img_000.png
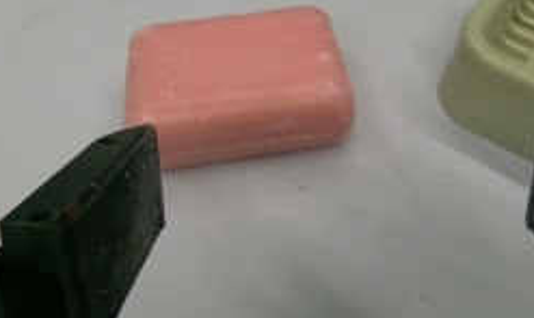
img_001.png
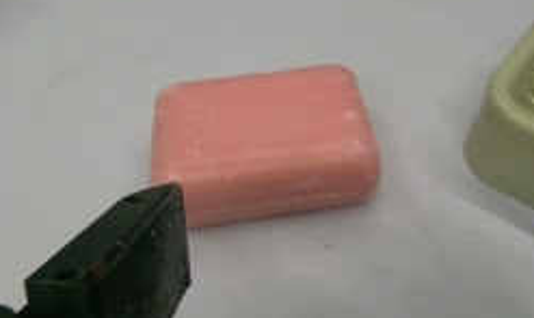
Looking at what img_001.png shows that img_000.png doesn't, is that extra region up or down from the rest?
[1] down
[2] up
[2]
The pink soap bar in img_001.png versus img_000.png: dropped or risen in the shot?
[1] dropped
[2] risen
[1]
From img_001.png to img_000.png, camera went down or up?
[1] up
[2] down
[2]
